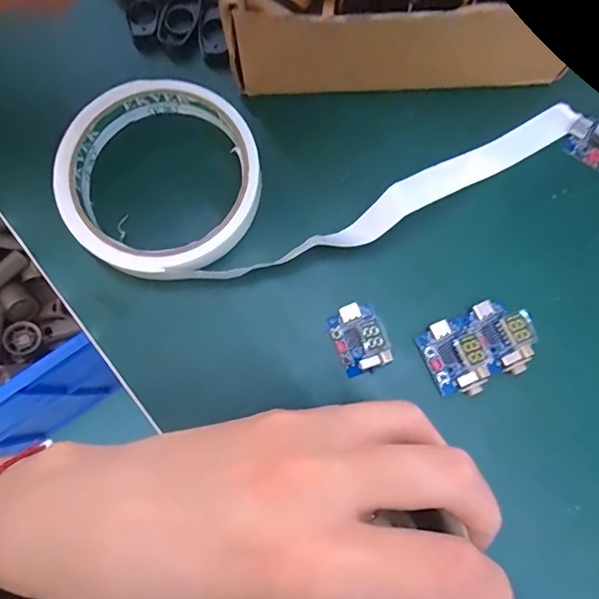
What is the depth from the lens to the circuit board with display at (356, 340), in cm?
20.9
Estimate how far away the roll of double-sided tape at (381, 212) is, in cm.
22.4
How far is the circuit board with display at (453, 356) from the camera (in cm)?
20.7
